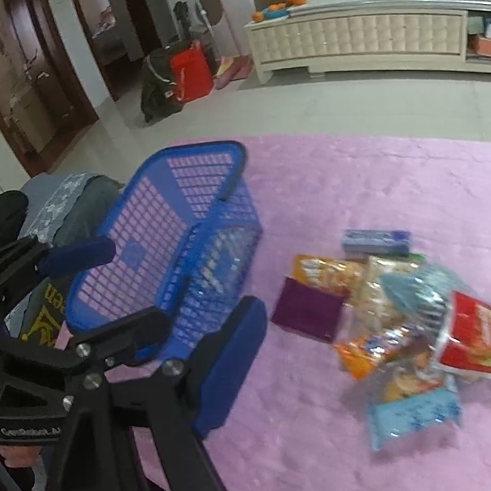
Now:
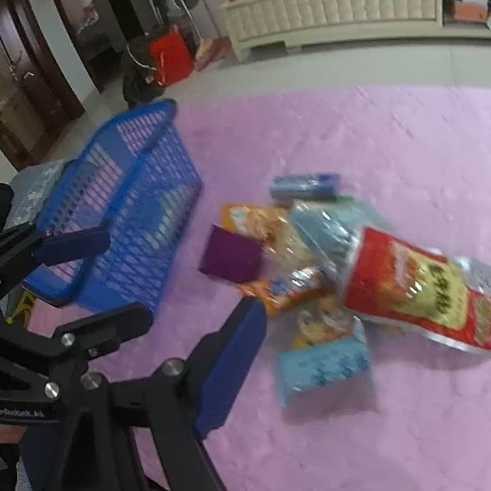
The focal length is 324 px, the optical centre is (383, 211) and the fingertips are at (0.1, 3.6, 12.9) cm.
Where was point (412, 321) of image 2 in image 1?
out of view
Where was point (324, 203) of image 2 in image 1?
[400, 261]
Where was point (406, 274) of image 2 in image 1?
[490, 334]
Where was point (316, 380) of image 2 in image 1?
[412, 427]
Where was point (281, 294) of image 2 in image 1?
[377, 352]
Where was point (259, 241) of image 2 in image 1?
[340, 296]
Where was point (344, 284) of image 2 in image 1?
[440, 344]
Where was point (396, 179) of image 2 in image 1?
[462, 239]
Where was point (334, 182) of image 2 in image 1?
[407, 240]
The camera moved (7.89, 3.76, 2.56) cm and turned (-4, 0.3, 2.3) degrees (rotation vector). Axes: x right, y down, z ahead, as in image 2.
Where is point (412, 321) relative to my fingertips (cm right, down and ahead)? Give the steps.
In image 1: out of view, so can't triangulate
Depth by eye ≈ 23.2 cm
Right of the camera ≈ 2.1 cm
Down from the camera ≈ 8.3 cm
Offset = (right, down, depth) - fingertips = (2.1, 8.3, 23.2) - (0.1, 3.6, 12.9) = (2.0, 4.7, 10.3) cm
Between the fingers? no
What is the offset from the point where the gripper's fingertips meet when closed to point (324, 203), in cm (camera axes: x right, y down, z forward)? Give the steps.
In image 1: (400, 261)
Lens distortion: small
Corrected for the turn = (400, 261) rotated by (4, -0.3, -2.3) degrees = (400, 237)
Disparity in x = 400 - 324 = 76 px
Pixels from centre = 400 - 383 = 17 px
Depth = (focal length · move right - pixels from centre · move ahead) / disparity = (324 · 7.89 - 17 · 2.56) / 76 = (2556.36 - 43.52) / 76 = 2512.84 / 76 = 33.1 cm
Right of the camera ≈ -6.2 cm
Down from the camera ≈ -0.8 cm
Offset = (right, down, depth) - fingertips = (-6.2, -0.8, 33.1) - (0.1, 3.6, 12.9) = (-6.3, -4.4, 20.2) cm
Between the fingers? no
